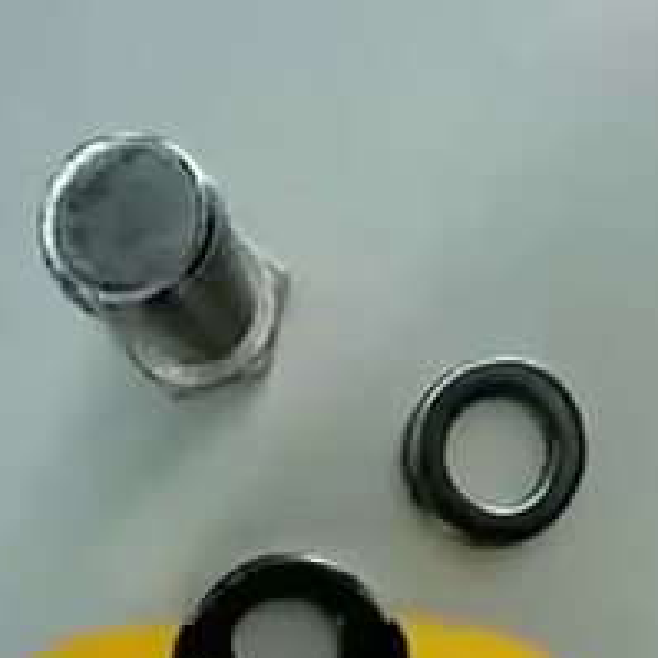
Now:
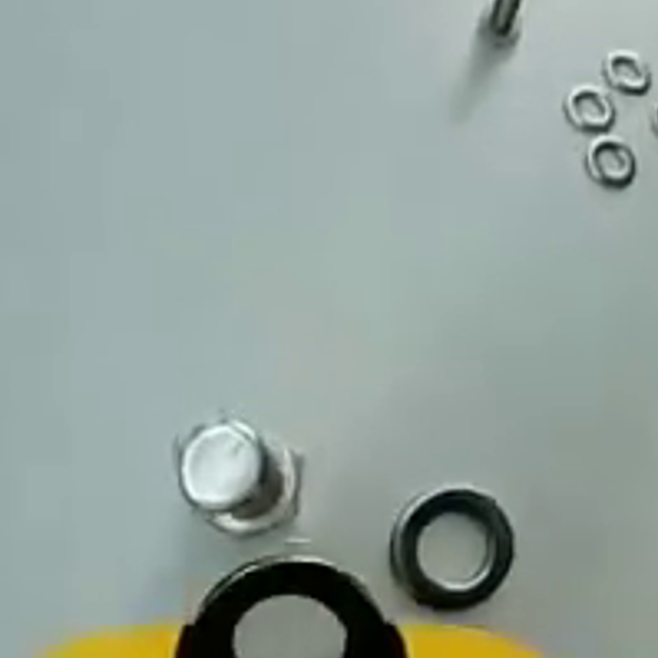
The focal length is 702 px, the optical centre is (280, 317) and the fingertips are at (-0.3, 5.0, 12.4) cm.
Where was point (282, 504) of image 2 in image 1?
[250, 346]
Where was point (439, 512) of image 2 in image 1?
[481, 397]
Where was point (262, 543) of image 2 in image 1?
[214, 411]
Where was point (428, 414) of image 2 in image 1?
[477, 282]
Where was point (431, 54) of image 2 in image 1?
out of view
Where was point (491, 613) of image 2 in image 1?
[540, 551]
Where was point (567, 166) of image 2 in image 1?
out of view
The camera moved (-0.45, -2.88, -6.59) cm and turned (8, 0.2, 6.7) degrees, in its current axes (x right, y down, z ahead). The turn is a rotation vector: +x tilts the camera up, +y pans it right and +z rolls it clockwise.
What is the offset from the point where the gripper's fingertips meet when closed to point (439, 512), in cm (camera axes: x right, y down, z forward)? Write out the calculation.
Same point in image 1: (481, 397)
Lens distortion: small
Corrected for the turn = (481, 397) rotated by (-8, -0.2, -6.7) degrees = (497, 473)
Parallax in x = 497 − 439 = 58 px
Pixels from centre = 497 − 280 = 217 px
Depth = (focal length × move right − pixels from centre × move ahead) ÷ parallax = (702 × (-0.45) − 217 × (-6.59)) ÷ 58 = (-315.9 − (-1430.03)) ÷ 58 = 1114.13 ÷ 58 = 19.2 cm
Right of the camera ≈ 4.5 cm
Down from the camera ≈ 5.6 cm
Offset = (right, down, depth) − fingertips = (4.5, 5.6, 19.2) − (-0.3, 5.0, 12.4) = (4.8, 0.6, 6.8) cm
If I closed now, would that point be between the fingertips? no
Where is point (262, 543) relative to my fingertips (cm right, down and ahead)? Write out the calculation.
Same point in image 1: (214, 411)
Lens distortion: small
Corrected for the turn = (214, 411) rotated by (-8, -0.2, -6.7) degrees = (227, 521)
Parallax in x = 227 − 262 = -35 px
Pixels from centre = 227 − 280 = -53 px
Depth = (focal length × move right − pixels from centre × move ahead) ÷ parallax = (702 × (-0.45) − (-53) × (-6.59)) ÷ (-35) = (-315.9 − 349.27) ÷ (-35) = -665.17 ÷ (-35) = 19.0 cm
Right of the camera ≈ -0.5 cm
Down from the camera ≈ 6.4 cm
Offset = (right, down, depth) − fingertips = (-0.5, 6.4, 19.0) − (-0.3, 5.0, 12.4) = (-0.2, 1.4, 6.6) cm
If I closed now, would that point be between the fingertips? no
